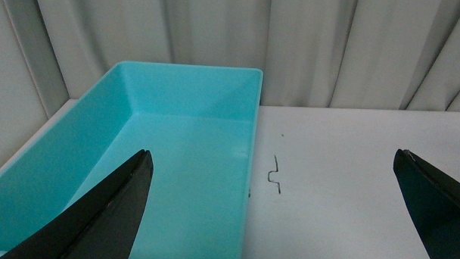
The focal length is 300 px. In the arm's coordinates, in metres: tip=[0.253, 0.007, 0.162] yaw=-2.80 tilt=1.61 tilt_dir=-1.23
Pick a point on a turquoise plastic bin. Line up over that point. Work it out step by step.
Turquoise plastic bin: pixel (189, 113)
Where the gripper would land: below the picture
Error right in the picture ≈ -0.097 m
Error up in the picture ≈ 0.373 m
Picture right, in the arm's axes = (cos(yaw), sin(yaw)) = (cos(-2.80), sin(-2.80)) = (-0.942, -0.335)
Picture up, in the arm's axes = (-sin(yaw), cos(yaw)) = (0.335, -0.942)
Move = error right × picture right + error up × picture up = -0.097 × (-0.942, -0.335) + 0.373 × (0.335, -0.942) = (0.216, -0.319) m
Target = tip + move = (0.253, 0.007) + (0.216, -0.319) = (0.469, -0.312) m
Length of the move = √(0.216² + (-0.319)²) = 0.385 m
Lined up before the move (within 0.02 m)? 0.385 ≥ 0.02, so no
